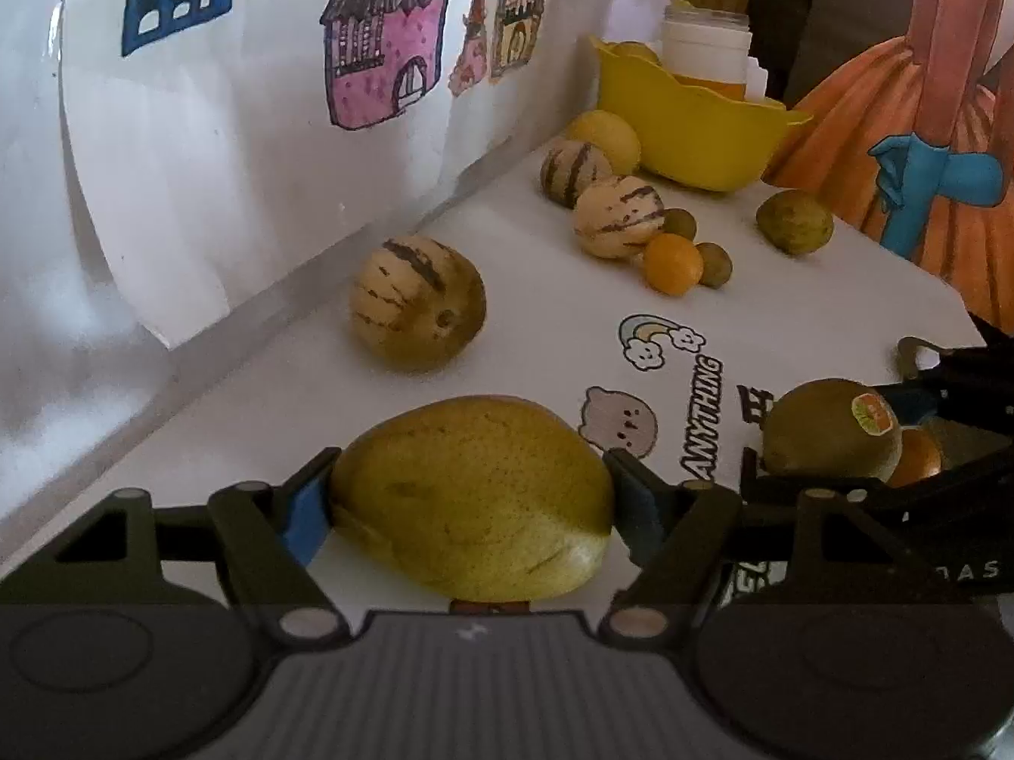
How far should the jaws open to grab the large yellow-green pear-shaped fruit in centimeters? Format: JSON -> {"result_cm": 6.7}
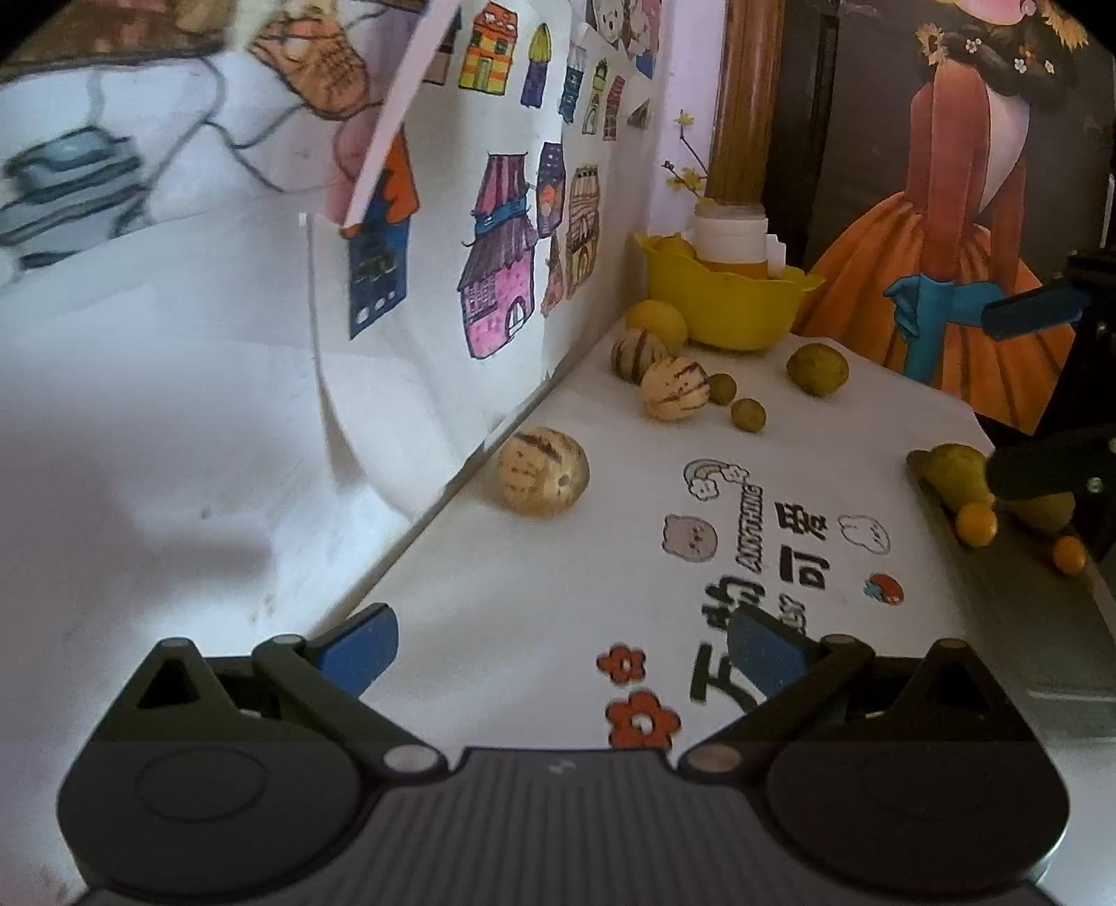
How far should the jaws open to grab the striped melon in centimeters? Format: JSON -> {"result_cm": 5.0}
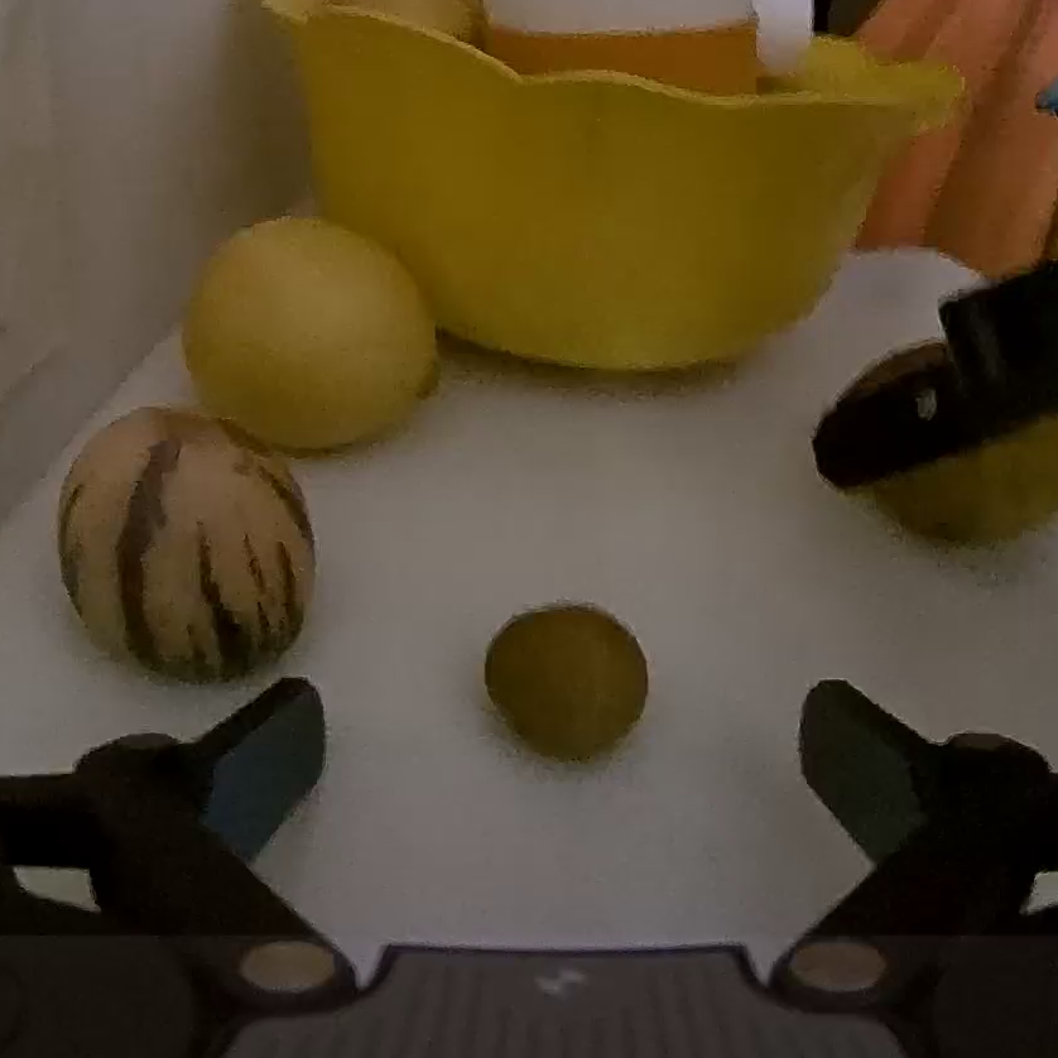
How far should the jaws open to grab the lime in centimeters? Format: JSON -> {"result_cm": 2.9}
